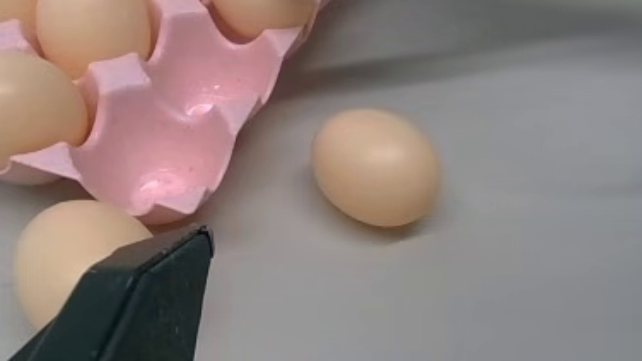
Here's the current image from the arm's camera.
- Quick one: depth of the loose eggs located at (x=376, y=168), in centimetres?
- 22.3 centimetres
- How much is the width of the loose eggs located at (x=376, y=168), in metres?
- 0.044 metres
